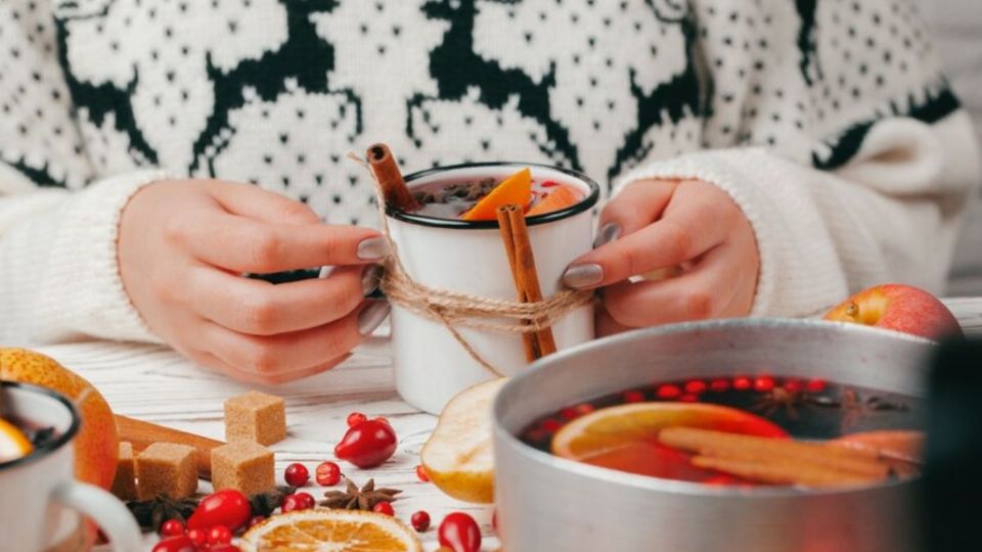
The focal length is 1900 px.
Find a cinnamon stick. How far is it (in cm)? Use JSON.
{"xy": [524, 274], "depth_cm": 73.6}
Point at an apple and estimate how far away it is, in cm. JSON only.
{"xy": [898, 311], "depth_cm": 76.4}
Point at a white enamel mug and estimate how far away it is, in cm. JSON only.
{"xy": [480, 277], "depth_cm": 74.7}
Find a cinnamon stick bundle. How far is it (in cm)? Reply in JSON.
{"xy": [776, 458], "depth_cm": 54.8}
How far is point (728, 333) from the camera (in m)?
0.60
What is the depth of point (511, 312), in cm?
74.5
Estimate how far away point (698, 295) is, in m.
0.82
